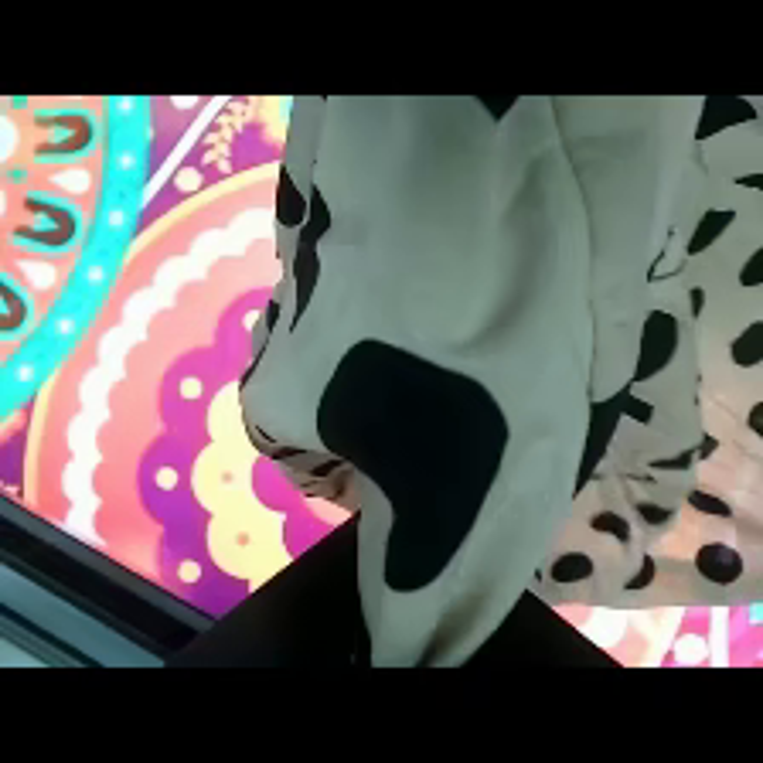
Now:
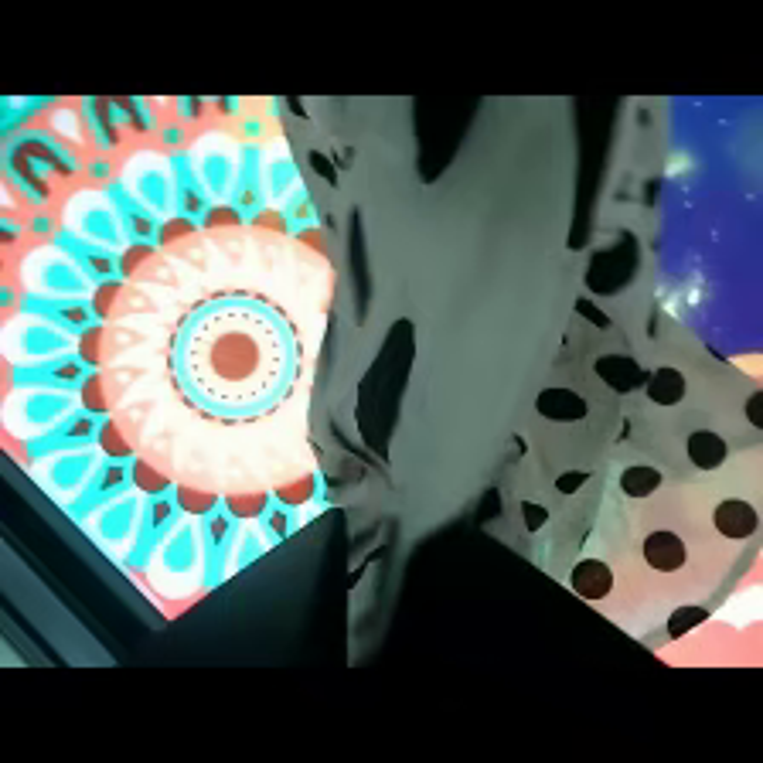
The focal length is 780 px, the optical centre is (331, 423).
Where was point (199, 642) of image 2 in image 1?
on the gripper
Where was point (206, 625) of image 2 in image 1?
on the gripper
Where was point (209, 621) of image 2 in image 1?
on the gripper
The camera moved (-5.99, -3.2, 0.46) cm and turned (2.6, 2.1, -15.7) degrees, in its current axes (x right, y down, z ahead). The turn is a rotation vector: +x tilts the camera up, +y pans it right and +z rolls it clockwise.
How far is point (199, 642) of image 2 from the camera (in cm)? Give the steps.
Same point in image 1: it moves with the camera, so can't triangulate
Depth ~ 11.3 cm
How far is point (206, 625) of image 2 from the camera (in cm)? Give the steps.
Same point in image 1: it moves with the camera, so can't triangulate
Depth ~ 11.4 cm
